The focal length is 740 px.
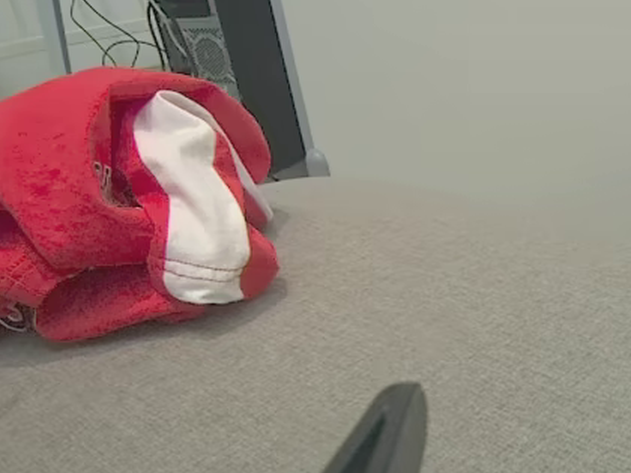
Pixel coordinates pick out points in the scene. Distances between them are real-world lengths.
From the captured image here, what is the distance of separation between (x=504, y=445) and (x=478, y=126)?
0.667m

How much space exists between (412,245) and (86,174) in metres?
0.161

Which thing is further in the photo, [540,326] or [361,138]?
[361,138]

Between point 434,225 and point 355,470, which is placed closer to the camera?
point 355,470

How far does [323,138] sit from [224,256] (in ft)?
2.525

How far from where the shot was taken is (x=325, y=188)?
57.4cm

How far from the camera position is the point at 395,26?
0.915 metres

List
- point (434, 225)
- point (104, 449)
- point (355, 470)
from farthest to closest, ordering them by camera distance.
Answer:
1. point (434, 225)
2. point (104, 449)
3. point (355, 470)

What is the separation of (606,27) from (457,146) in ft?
0.841

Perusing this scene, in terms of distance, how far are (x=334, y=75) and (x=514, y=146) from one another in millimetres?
307

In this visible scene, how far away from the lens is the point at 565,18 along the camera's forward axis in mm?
716

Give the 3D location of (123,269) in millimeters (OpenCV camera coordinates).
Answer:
(-82, 17, 378)

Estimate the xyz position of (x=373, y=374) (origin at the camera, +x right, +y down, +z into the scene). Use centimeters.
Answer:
(2.1, 5.4, 29.6)

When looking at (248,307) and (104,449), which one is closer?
(104,449)

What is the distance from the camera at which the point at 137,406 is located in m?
0.318

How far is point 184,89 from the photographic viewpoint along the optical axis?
0.420 meters

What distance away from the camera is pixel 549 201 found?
80.2cm

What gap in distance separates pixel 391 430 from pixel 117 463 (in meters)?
0.214

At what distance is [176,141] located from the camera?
383 mm

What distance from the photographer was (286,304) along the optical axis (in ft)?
1.240

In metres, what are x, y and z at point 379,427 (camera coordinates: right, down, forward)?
(0.007, 0.024, 0.096)

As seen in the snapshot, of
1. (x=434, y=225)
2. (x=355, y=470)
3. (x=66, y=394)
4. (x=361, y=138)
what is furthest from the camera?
(x=361, y=138)

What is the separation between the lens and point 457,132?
890mm
